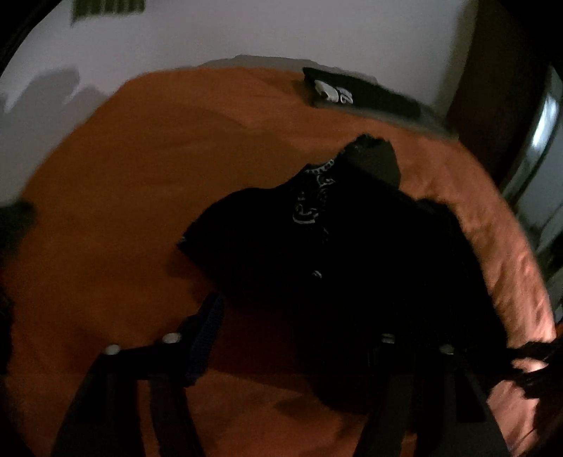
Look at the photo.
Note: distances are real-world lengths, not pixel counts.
What's the length of the vector from pixel x=156, y=225 to pixel x=330, y=413? Reply in plain English.
Around 0.245 meters, point to point.
nearer the camera? pixel x=156, y=225 or pixel x=373, y=62
Reply in plain English.
Pixel x=156, y=225 sits closer.
the depth at pixel x=188, y=181? Reply in plain English.
Looks like 0.250 meters.
Quick one: depth of pixel x=215, y=366? Reply in plain English.
Estimated at 0.140 meters.
Check which of pixel x=330, y=413 and pixel x=284, y=163 is farther from the camera. Reply in plain English.
Pixel x=284, y=163 is further away.
